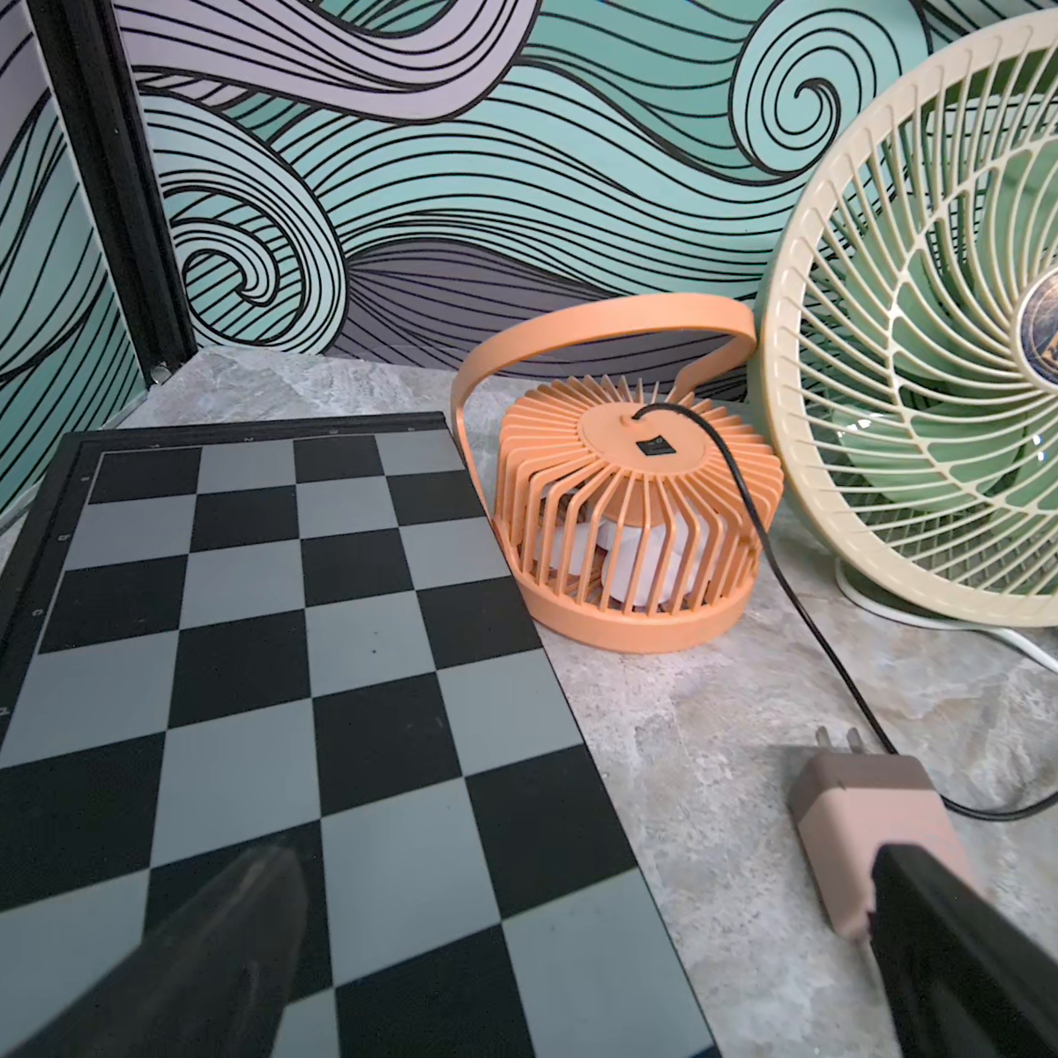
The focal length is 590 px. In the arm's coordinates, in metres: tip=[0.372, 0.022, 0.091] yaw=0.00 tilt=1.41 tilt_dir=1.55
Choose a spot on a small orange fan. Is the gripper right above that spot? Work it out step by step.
Small orange fan: pixel (626, 534)
Spot straight below the gripper: (559, 992)
Offset right in the image ≈ 0.019 m
Offset up in the image ≈ 0.135 m
Image right, in the arm's axes = (cos(yaw), sin(yaw)) = (cos(0.00), sin(0.00)) = (1.000, 0.000)
Image up, in the arm's axes = (-sin(yaw), cos(yaw)) = (0.000, 1.000)
Move = offset right × image right + offset up × image up = 0.019 × (1.000, 0.000) + 0.135 × (0.000, 1.000) = (0.019, 0.135) m
New position = tip + move = (0.372, 0.022) + (0.019, 0.135) = (0.391, 0.157) m
Distance to move = √(0.019² + 0.135²) = 0.136 m
Lined up (within 0.02 m)? 0.136 ≥ 0.02, so no
